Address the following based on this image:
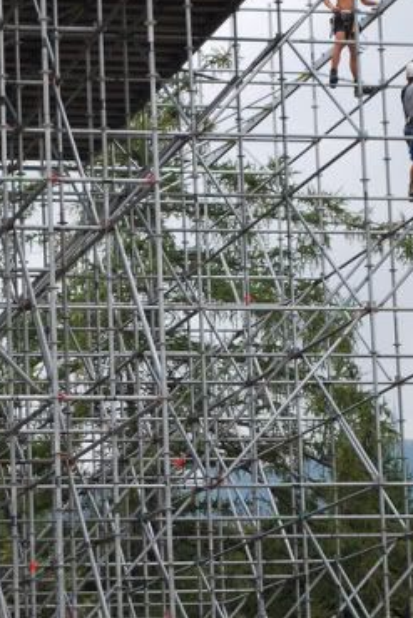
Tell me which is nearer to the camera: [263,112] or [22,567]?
[22,567]

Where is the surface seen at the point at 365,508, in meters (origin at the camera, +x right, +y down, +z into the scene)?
(2.57, 3.23, 41.45)

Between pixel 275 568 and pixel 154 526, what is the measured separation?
6.86 meters

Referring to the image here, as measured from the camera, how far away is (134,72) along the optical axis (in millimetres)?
27059

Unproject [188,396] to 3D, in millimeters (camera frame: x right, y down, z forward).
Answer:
(-214, 1020, 29756)

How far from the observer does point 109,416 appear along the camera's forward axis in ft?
76.1

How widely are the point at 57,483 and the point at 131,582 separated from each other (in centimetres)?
848

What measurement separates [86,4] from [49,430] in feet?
17.8

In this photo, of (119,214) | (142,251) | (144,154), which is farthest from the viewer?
(142,251)

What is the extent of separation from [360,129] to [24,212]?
482cm

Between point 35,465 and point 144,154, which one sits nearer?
point 35,465

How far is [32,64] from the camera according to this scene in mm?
25618

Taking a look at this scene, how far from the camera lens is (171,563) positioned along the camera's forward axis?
1927 centimetres

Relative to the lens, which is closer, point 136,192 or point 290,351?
point 136,192

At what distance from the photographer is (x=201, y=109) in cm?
3042

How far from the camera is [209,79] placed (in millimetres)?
30074

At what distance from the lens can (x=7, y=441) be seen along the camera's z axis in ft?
68.2

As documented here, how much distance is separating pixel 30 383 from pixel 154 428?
5144 mm

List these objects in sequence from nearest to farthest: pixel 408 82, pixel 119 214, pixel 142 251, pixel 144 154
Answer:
pixel 119 214 → pixel 408 82 → pixel 144 154 → pixel 142 251

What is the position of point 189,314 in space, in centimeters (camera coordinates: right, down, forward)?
(-18, 6, 2680)

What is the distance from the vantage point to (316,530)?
37.2 metres

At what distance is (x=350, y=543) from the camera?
40160 millimetres

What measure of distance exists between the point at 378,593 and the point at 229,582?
24.8 ft
